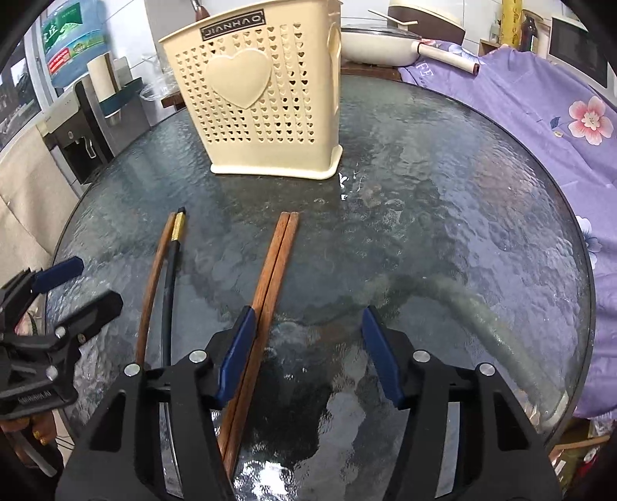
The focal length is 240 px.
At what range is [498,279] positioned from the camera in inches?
5.21

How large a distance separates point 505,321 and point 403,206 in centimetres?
12.0

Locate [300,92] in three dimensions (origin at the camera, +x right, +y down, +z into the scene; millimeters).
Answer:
(-5, -110, 142)

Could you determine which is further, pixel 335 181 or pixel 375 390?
pixel 335 181

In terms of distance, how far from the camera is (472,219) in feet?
0.547

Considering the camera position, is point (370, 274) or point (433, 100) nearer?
point (370, 274)

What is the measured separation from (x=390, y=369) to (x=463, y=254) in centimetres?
12.1

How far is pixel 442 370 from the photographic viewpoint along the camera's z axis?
65 mm

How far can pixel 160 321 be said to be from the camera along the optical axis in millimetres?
137

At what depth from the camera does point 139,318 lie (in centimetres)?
13.8

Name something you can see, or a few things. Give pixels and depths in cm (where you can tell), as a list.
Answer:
- cream holder (258, 96): 14.9 cm
- glass table (444, 200)
- water dispenser (73, 127)
- single brown stick (154, 278): 15.5 cm
- purple flowered cloth (540, 108)
- gold band (179, 227)

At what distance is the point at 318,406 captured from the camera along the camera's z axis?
0.103 m

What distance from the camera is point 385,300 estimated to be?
0.135 m

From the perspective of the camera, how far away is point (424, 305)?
13.0cm

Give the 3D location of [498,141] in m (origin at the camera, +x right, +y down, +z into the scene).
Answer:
(0.300, -0.170, 0.254)

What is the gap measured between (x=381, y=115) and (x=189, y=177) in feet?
0.884

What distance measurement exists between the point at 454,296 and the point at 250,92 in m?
0.204

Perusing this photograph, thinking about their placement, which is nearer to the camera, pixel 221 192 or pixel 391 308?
pixel 391 308
